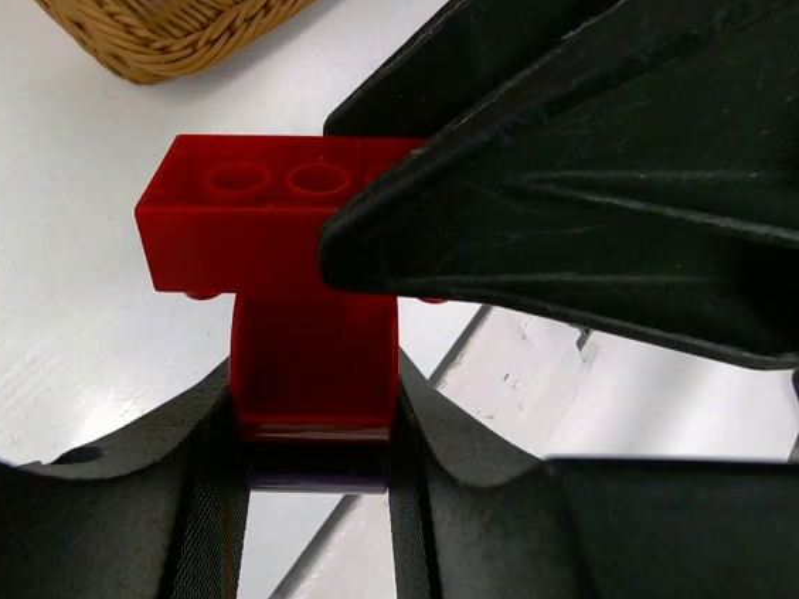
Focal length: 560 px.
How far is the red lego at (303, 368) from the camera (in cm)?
11.1
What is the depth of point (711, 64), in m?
0.06
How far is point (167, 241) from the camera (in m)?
0.10
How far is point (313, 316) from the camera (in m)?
0.11
